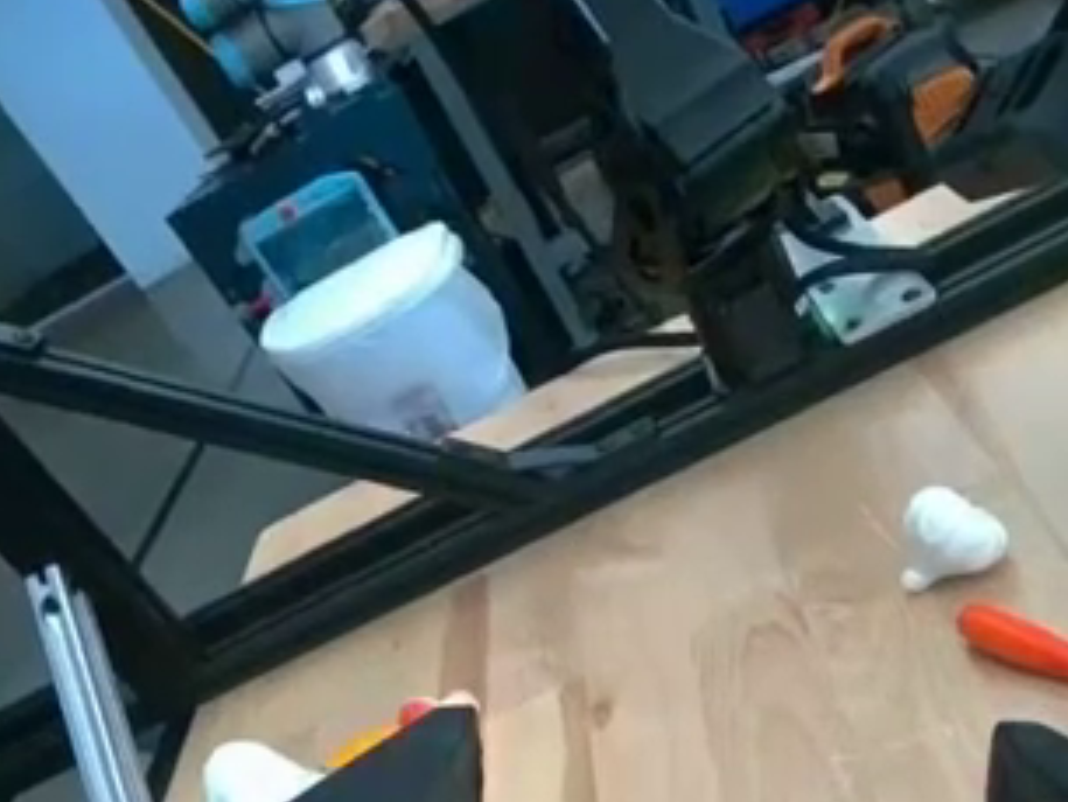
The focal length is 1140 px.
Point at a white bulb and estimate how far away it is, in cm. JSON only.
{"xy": [957, 537], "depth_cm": 39.9}
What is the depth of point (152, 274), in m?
4.57
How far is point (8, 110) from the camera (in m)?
4.25
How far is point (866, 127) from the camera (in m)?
2.00
